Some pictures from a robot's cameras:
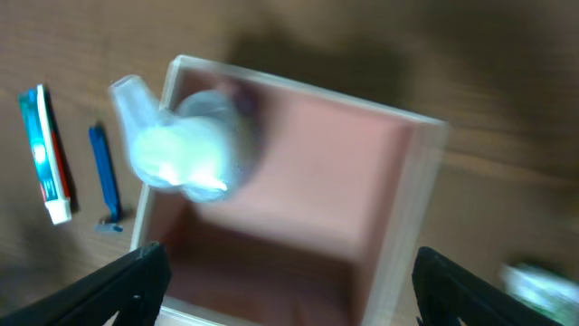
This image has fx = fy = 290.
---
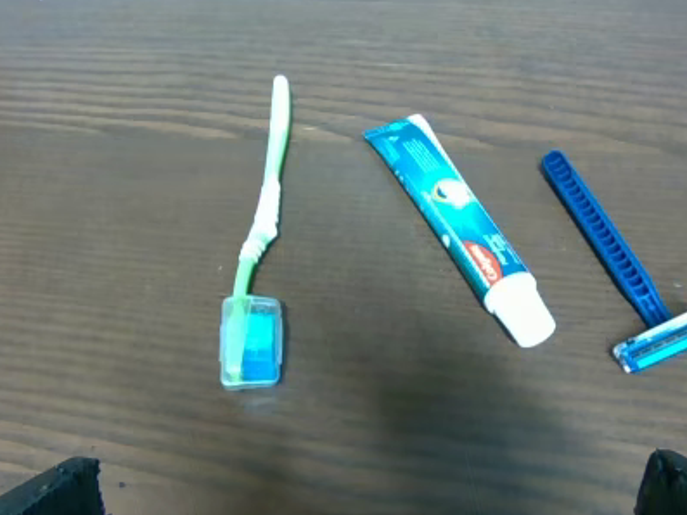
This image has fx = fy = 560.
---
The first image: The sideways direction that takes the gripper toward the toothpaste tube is left.
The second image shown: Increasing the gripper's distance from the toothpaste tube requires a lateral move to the left.
